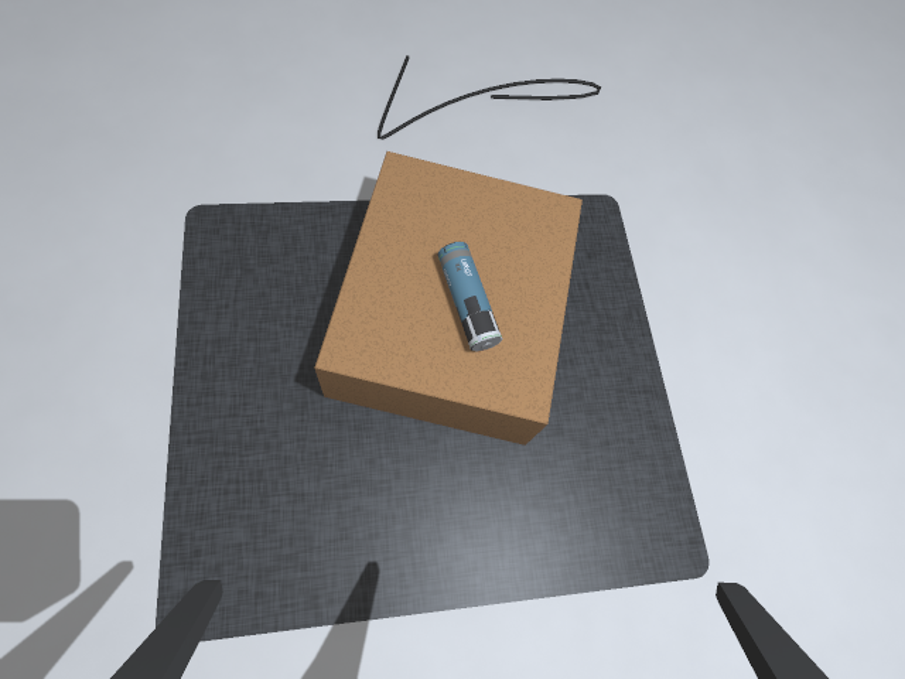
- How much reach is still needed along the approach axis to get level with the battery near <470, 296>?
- about 250 mm
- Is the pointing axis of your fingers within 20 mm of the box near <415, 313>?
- no
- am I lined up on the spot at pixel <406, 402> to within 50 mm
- no
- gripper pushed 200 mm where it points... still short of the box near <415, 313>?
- yes
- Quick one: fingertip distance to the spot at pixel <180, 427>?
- about 330 mm
